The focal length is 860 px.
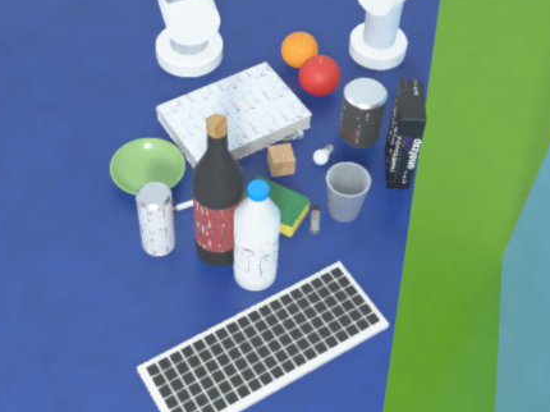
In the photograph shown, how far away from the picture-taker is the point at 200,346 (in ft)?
4.193

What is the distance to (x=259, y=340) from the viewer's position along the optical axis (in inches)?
50.68

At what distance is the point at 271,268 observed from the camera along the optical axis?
1.327 m

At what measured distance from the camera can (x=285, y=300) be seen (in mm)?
1331

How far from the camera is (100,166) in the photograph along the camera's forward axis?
1495mm

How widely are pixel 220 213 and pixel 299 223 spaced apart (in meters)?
0.208

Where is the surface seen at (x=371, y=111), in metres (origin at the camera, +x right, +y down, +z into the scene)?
(0.165, -0.161, 1.467)

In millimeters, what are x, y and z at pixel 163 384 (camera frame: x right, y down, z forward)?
(-160, 254, 1242)

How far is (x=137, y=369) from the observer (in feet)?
4.141

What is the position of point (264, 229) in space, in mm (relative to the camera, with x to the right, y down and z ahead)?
(-16, 34, 1236)

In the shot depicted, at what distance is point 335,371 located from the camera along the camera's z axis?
50.47 inches

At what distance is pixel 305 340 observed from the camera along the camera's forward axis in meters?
1.291

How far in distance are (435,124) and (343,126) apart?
4.543ft

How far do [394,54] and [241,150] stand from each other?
377 millimetres

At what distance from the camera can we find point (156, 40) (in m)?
1.651
